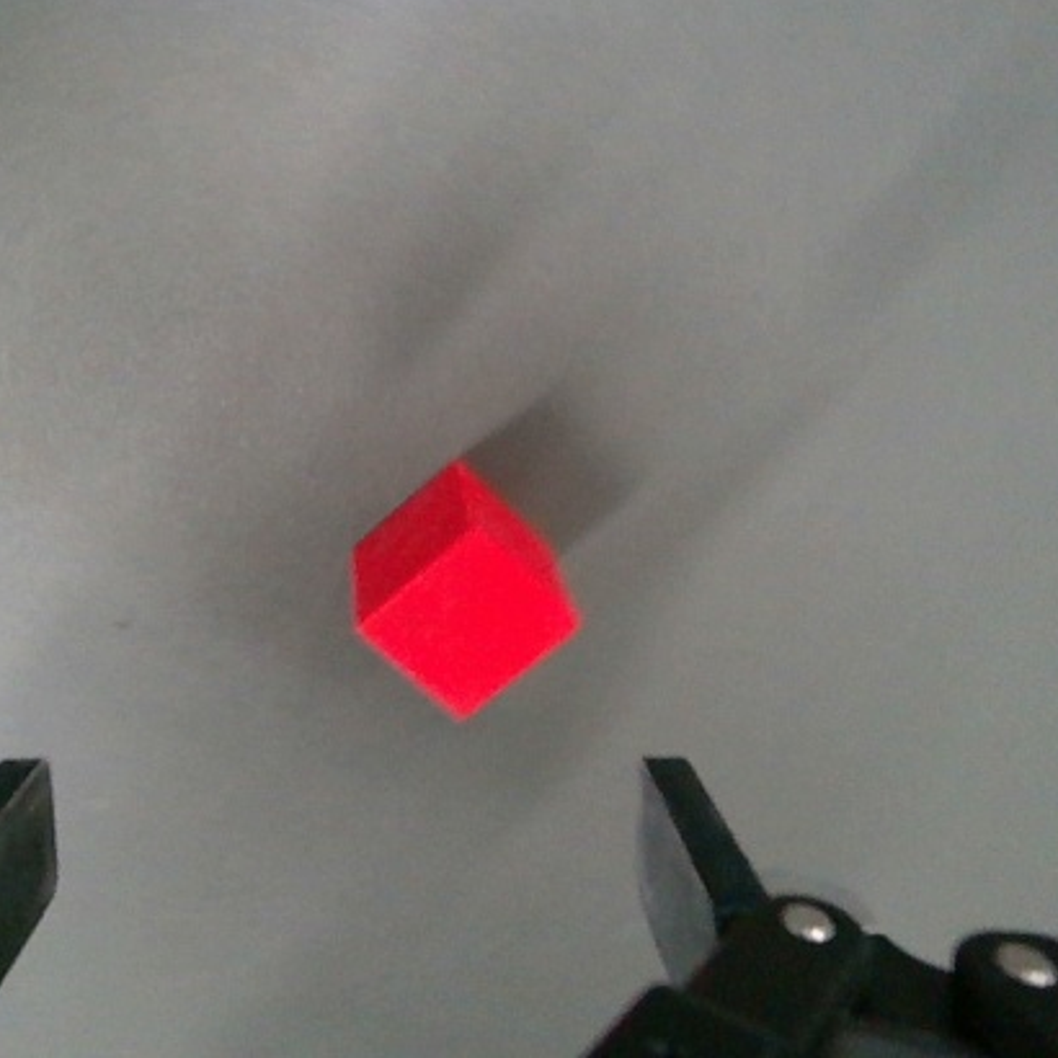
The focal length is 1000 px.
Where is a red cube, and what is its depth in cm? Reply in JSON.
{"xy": [463, 594], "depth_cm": 21.0}
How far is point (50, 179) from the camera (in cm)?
21.0
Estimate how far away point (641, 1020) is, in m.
0.085
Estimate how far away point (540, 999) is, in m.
0.320
